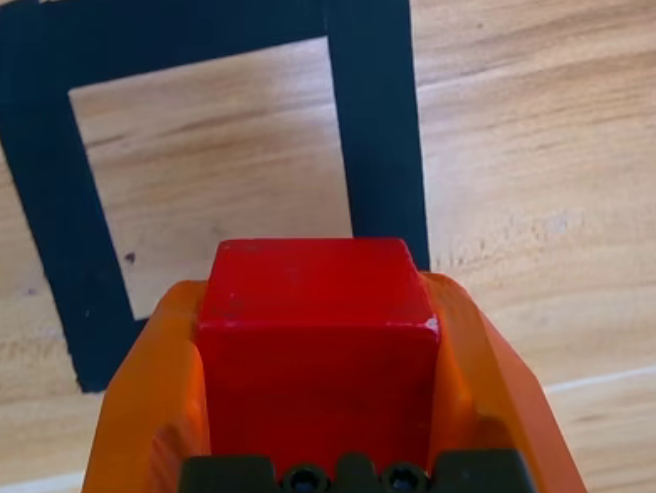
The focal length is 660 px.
i need the depth for point (492, 20)
[A] 64 centimetres
[B] 8 centimetres
[C] 32 centimetres
[D] 16 centimetres

[D] 16 centimetres

i need the depth for point (128, 388)
[A] 10 centimetres
[B] 21 centimetres
[C] 5 centimetres

[A] 10 centimetres

i need the depth for the red cube at (312, 319)
[A] 6 centimetres
[B] 11 centimetres

[B] 11 centimetres

